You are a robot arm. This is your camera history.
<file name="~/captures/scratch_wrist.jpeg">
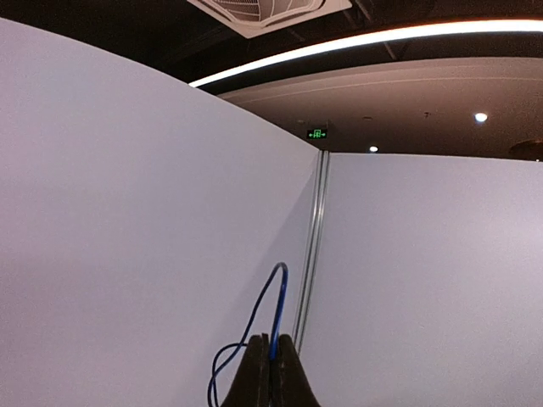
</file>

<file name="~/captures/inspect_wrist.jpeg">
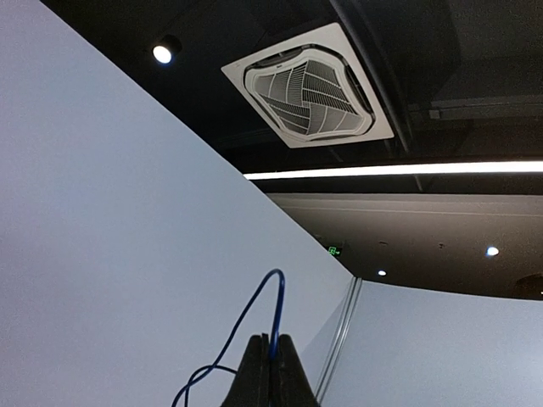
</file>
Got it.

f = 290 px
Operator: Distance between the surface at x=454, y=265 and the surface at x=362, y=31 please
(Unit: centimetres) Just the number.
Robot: 307.2
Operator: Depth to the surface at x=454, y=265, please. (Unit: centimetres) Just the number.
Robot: 309.4
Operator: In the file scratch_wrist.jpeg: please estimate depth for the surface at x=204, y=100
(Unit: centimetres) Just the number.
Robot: 55.0
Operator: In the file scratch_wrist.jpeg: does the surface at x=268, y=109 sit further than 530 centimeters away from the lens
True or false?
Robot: False.
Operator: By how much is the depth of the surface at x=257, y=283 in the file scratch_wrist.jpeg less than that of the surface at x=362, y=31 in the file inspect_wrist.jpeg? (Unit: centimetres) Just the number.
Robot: 66.0
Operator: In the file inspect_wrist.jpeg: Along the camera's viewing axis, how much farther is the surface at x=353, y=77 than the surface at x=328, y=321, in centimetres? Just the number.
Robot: 71.4
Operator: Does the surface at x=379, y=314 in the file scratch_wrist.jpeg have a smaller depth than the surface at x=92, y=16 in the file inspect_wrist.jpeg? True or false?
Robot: True.
